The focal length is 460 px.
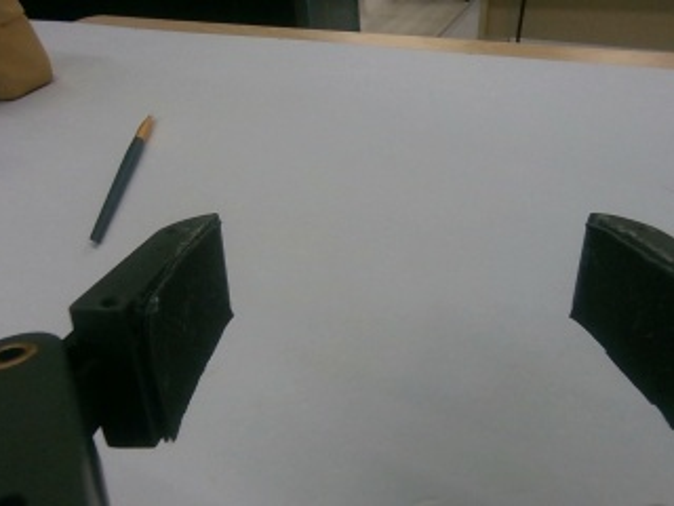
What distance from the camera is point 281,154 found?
303mm

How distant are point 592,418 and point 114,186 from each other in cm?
27.5

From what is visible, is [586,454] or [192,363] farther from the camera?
[586,454]

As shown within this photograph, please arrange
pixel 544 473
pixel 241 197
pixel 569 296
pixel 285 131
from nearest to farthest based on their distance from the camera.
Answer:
pixel 544 473 < pixel 569 296 < pixel 241 197 < pixel 285 131

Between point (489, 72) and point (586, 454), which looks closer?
point (586, 454)

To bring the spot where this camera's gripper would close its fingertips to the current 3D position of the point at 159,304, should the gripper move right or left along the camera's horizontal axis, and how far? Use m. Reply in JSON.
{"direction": "left", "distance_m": 0.045}

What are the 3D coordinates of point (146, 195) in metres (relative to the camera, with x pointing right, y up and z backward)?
(-0.114, 0.035, -0.285)

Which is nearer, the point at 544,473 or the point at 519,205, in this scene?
the point at 544,473

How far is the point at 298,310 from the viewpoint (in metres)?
0.20

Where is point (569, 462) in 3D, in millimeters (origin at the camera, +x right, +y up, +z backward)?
(74, -67, -140)

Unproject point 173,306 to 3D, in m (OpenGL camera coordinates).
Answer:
(-0.028, -0.009, -0.080)

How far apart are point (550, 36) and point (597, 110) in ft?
4.38

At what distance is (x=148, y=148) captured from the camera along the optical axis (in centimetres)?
33.0

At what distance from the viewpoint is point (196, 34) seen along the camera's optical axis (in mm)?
523

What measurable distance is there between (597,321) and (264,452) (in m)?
0.12

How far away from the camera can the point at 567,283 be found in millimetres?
194

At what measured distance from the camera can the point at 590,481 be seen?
0.14 metres

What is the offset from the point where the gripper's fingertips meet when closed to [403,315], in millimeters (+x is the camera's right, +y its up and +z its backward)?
(11, -20, -82)

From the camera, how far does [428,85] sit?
363mm

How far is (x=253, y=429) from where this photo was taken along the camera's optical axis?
16.4cm

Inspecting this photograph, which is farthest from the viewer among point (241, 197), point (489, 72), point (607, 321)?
point (489, 72)

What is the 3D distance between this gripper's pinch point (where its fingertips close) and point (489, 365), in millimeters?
80

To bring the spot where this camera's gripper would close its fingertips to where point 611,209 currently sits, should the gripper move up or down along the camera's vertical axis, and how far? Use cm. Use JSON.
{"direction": "up", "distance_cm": 2.9}

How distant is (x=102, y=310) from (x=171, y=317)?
0.01 meters

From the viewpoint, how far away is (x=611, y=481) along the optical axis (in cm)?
13.4

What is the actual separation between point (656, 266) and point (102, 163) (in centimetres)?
32.8

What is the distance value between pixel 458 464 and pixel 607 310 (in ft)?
0.26
